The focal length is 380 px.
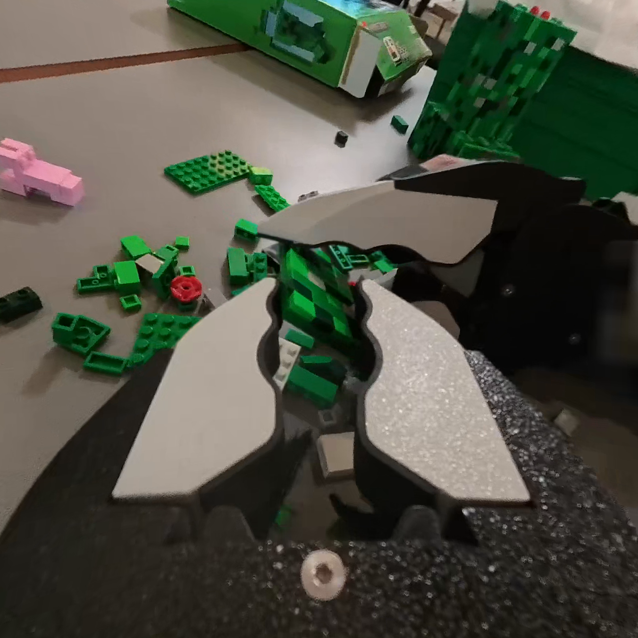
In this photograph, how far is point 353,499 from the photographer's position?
0.538ft

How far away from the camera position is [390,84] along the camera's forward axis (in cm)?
48.6

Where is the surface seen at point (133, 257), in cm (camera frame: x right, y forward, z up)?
(-10.0, 20.4, 3.3)

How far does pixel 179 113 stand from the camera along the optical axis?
0.331 metres

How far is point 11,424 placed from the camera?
0.473ft

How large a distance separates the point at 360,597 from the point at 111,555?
0.036m

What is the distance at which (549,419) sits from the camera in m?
0.225

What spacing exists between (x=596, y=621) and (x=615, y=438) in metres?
0.235

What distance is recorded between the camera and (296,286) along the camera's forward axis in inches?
4.99

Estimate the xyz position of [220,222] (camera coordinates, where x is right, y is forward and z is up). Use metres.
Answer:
(-0.066, 0.254, 0.065)

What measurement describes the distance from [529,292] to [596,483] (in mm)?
108

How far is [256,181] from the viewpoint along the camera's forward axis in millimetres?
291

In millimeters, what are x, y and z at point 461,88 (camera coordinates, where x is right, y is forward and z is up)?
(133, 352, 217)

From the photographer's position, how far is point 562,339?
16.8cm

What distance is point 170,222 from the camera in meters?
0.240
